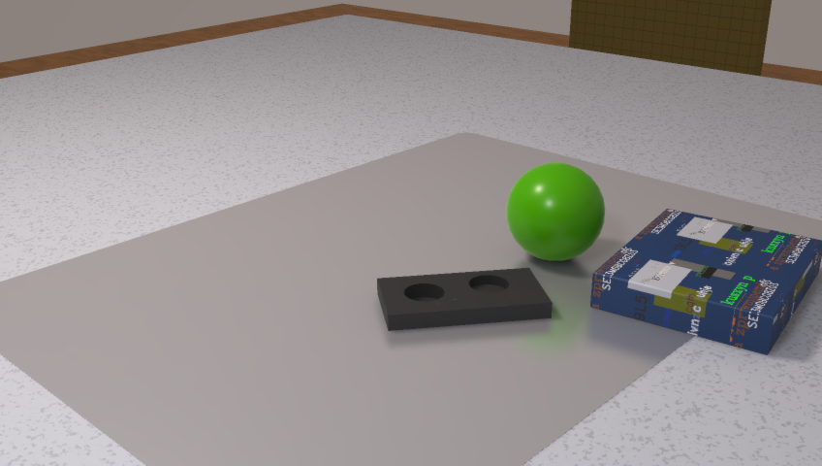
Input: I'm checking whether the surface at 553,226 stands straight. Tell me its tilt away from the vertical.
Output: 3 deg
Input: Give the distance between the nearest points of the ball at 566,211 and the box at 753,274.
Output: 1.8cm
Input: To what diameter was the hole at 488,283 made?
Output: 2.1cm
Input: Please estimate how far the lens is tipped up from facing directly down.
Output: 67 deg
